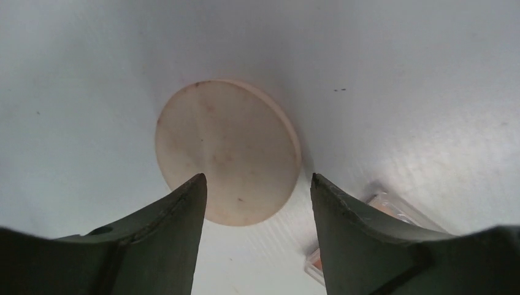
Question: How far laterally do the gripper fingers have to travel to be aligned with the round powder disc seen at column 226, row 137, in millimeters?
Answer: Should be 18 millimeters to the left.

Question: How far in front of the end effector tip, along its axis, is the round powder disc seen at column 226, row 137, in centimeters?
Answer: 1.8 centimeters.

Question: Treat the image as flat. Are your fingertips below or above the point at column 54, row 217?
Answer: In the image, the fingertips are above the point at column 54, row 217.

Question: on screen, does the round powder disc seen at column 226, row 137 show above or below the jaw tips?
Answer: In the photo, the round powder disc seen at column 226, row 137 is above the jaw tips.

